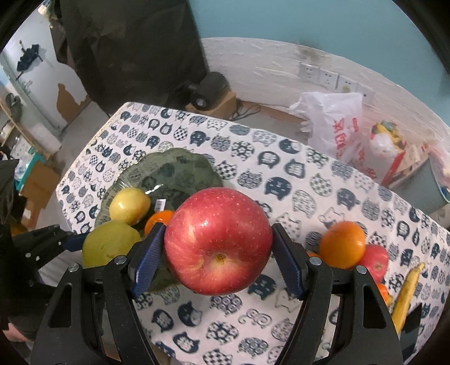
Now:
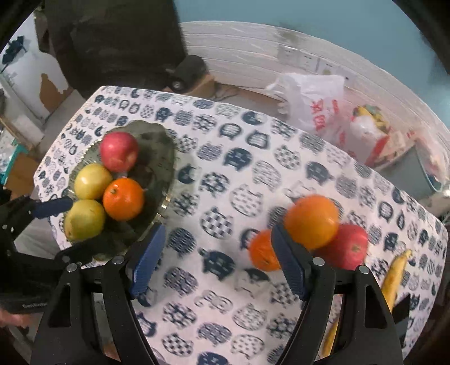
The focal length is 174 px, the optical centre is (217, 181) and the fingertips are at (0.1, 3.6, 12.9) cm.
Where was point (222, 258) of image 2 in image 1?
[265, 280]
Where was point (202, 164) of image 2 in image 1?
[243, 191]
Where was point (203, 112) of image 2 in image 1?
[240, 139]
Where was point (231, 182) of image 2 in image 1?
[274, 210]
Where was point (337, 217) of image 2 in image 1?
[363, 239]
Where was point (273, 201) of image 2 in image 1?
[309, 227]
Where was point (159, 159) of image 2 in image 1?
[198, 183]
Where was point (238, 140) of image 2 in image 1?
[277, 168]
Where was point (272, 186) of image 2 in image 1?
[309, 213]
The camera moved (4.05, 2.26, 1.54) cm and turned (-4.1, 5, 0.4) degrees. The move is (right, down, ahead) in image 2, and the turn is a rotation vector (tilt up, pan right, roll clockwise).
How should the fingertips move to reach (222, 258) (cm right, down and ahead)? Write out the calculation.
In image 1: (265, 280)
Lens distortion: too large to triangulate
Estimated depth ≈ 19.4 cm
Right of the camera ≈ 0.6 cm
Down from the camera ≈ 9.2 cm
Offset = (right, down, depth) - fingertips = (0.6, 9.2, 19.4) - (0.1, 3.6, 12.9) = (0.5, 5.6, 6.5) cm
Would closing now pinch that exact spot? no
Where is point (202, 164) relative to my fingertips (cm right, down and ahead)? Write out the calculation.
In image 1: (243, 191)
Lens distortion: small
With the camera's turn undone = (243, 191) rotated by (4.1, -5, -0.4) degrees = (228, 178)
Disparity in x = 228 - 202 = 26 px
Pixels from centre = 228 - 217 = 11 px
Depth = (focal length × move right - pixels from centre × move ahead) / disparity = (174 × 4.05 - 11 × 1.54) / 26 = (704.7 - 16.94) / 26 = 687.76 / 26 = 26.5 cm
Right of the camera ≈ -2.4 cm
Down from the camera ≈ -2.7 cm
Offset = (right, down, depth) - fingertips = (-2.4, -2.7, 26.5) - (0.1, 3.6, 12.9) = (-2.5, -6.3, 13.6) cm
Would closing now pinch that exact spot? no
